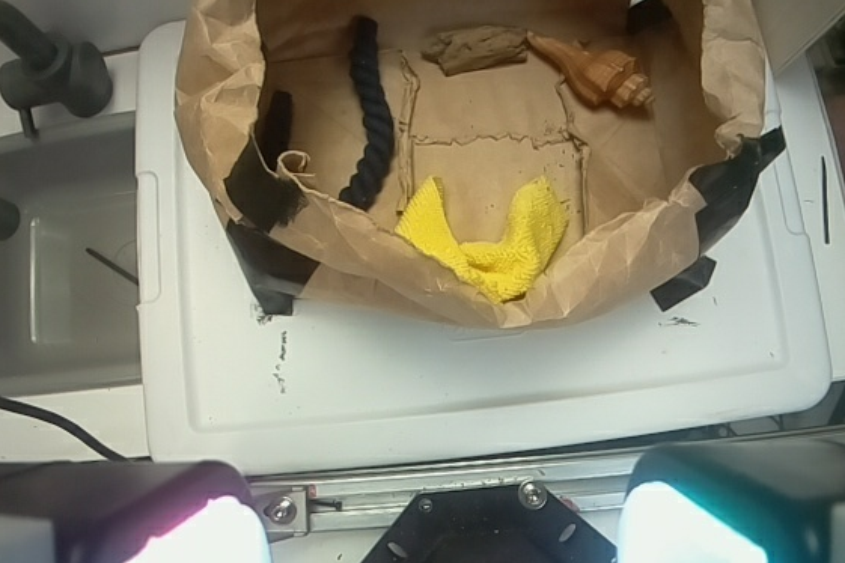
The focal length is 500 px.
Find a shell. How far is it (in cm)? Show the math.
Pixel: (601, 77)
Edges: (583, 101), (592, 54)
Size in pixels = √((592 - 583)² + (101 - 54)²) = 48 px
True size ≈ 2.7 cm
Distance from the camera = focal length × true size / size in pixels = 500 × 2.7 / 48 = 28.1 cm
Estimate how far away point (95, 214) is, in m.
0.357
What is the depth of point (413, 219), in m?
0.249
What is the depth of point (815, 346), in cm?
29.0
